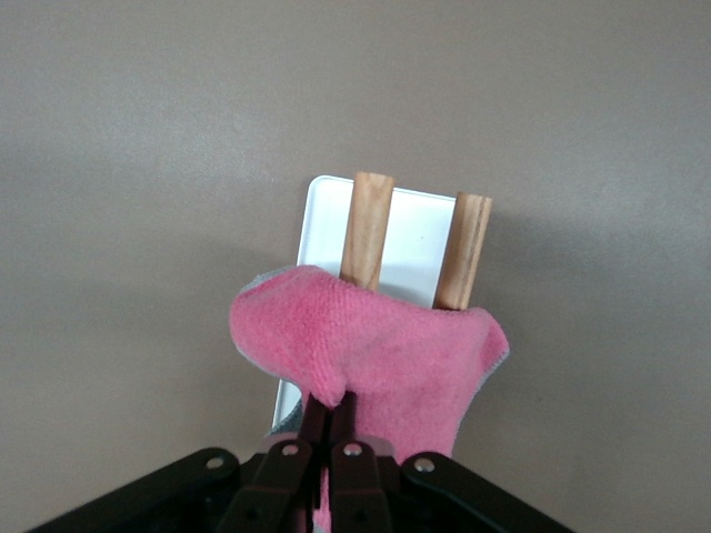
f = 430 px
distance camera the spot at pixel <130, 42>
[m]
The depth is 0.257 meters.
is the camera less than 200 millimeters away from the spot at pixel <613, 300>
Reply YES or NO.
NO
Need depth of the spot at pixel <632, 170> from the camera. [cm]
Approximately 27.7 centimeters.
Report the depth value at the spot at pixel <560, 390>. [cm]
30.3 centimeters, roughly.
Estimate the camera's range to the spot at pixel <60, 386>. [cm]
About 29.5 centimeters from the camera.
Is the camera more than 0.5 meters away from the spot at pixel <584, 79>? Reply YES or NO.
NO
